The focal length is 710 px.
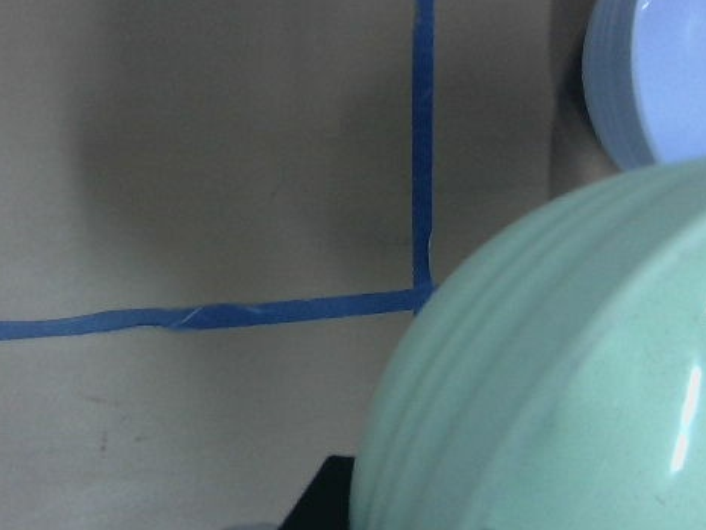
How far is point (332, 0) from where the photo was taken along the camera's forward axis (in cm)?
30.0

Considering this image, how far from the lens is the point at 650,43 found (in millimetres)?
336

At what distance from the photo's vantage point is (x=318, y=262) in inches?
12.65

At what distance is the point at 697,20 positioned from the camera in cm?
34.2

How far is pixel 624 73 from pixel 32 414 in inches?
11.05

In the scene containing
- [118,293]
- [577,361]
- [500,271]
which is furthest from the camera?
[118,293]

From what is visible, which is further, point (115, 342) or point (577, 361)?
point (115, 342)

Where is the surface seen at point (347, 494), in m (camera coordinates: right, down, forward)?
(-0.001, 0.040, 0.125)

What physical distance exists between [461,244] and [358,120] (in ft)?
0.256

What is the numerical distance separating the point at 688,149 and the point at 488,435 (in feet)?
0.992

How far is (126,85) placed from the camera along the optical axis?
0.281 m

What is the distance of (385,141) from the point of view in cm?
32.0

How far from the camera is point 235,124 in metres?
0.297

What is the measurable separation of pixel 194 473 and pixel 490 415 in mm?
251

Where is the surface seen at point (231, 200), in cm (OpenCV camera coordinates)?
(-5.3, -2.8, 30.3)

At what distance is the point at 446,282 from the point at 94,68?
20.3 centimetres

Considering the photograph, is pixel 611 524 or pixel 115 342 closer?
pixel 611 524

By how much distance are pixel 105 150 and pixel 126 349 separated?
85 millimetres

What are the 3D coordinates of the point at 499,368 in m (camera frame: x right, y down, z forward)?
(0.021, 0.015, 0.104)

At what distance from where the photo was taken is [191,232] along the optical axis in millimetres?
301

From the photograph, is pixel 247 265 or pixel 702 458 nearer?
pixel 702 458

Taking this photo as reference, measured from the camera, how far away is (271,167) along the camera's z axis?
30.6cm

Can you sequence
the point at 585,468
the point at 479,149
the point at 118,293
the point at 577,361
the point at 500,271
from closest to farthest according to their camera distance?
the point at 577,361
the point at 500,271
the point at 585,468
the point at 118,293
the point at 479,149
